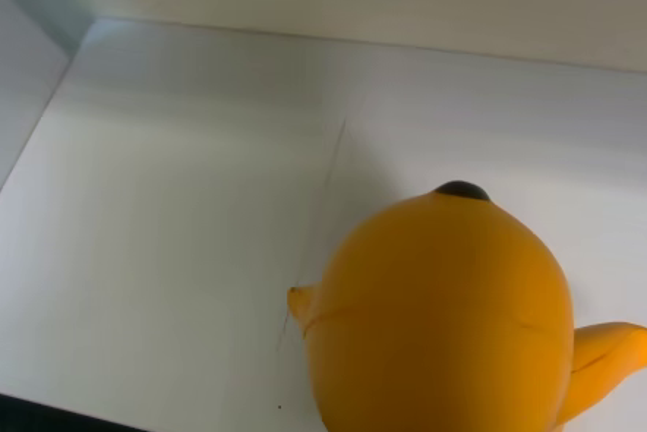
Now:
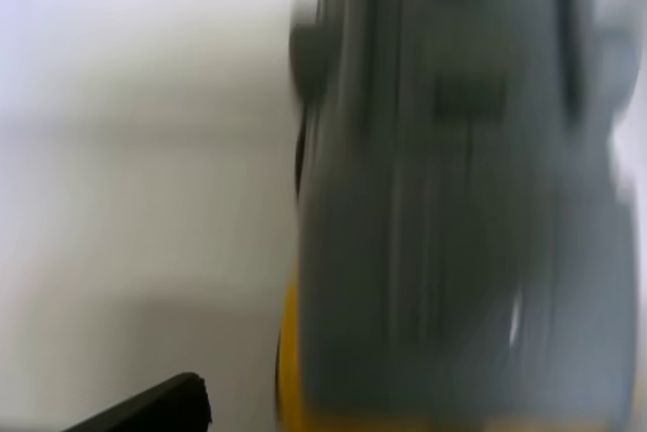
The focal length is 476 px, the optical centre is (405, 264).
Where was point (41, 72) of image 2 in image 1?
out of view
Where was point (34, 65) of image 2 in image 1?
out of view
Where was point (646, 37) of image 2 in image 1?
out of view
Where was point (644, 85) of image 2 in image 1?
out of view
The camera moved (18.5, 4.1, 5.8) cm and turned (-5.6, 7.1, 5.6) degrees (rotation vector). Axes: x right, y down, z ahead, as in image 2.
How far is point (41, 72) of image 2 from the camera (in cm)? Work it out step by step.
Match in image 1: out of view, so can't triangulate
Depth ≈ 13.8 cm
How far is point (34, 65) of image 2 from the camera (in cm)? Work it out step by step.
Match in image 1: out of view, so can't triangulate
Depth ≈ 13.8 cm
